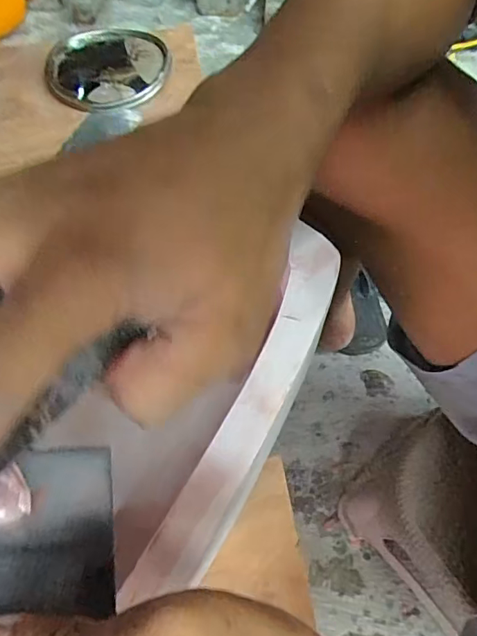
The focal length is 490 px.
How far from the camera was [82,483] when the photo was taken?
17.5 centimetres

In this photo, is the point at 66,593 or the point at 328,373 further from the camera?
the point at 328,373

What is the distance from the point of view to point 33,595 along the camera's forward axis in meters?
0.142

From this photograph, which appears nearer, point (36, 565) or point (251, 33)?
point (36, 565)

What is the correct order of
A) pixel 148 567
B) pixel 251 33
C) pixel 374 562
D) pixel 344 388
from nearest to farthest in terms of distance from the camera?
pixel 148 567
pixel 374 562
pixel 344 388
pixel 251 33

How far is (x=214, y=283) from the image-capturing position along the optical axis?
0.144 meters

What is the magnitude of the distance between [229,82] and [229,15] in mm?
1277

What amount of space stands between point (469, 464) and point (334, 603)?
23.9 centimetres

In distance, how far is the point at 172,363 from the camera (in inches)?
5.65

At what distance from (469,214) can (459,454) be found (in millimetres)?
267

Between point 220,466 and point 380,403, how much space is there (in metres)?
0.483

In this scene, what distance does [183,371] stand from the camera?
144 mm

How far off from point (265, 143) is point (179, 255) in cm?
5.9

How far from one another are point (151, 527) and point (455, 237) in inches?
10.63

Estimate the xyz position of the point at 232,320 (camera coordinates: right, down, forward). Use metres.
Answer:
(-0.002, 0.001, 0.148)

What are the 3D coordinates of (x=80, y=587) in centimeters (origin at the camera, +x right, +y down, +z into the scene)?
(-4.9, 8.4, 15.1)

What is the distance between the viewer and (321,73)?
0.600ft

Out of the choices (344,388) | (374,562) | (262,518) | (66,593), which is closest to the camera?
(66,593)

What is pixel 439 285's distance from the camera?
365 mm

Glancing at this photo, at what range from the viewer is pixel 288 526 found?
36.7 centimetres

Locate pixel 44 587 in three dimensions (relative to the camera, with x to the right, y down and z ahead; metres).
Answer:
(-0.058, 0.080, 0.145)

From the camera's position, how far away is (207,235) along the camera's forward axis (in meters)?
0.143

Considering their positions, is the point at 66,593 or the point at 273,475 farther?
the point at 273,475
